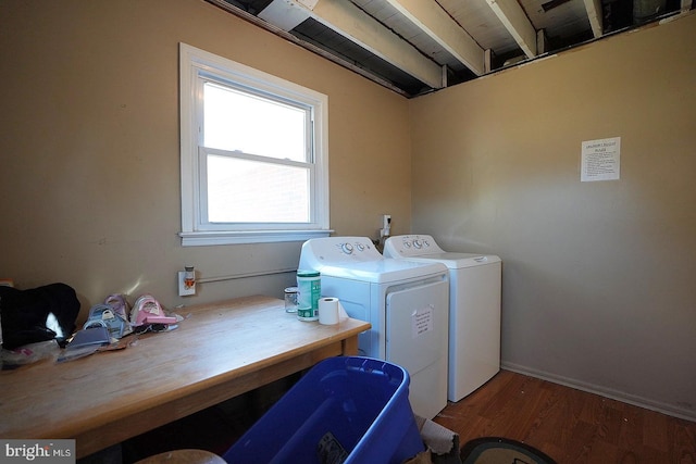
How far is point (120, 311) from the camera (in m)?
1.290
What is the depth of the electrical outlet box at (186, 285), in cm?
154.4
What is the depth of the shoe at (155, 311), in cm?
125.0
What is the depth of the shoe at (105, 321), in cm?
116.3
